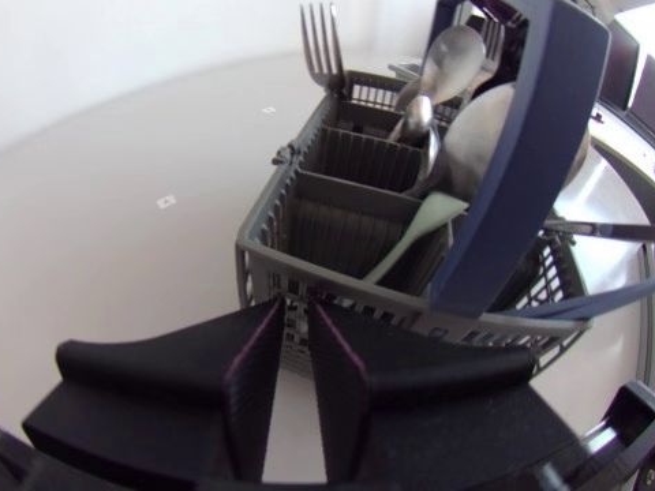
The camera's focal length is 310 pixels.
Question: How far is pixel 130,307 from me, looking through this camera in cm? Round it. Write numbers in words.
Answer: nineteen centimetres

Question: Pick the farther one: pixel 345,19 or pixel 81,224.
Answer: pixel 345,19

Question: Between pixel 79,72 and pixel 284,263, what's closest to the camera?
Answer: pixel 284,263

